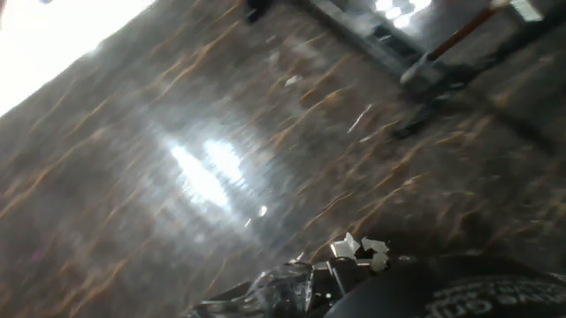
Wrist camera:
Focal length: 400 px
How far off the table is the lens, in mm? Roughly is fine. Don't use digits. five hundred two millimetres
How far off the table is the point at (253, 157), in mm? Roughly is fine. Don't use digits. zero millimetres
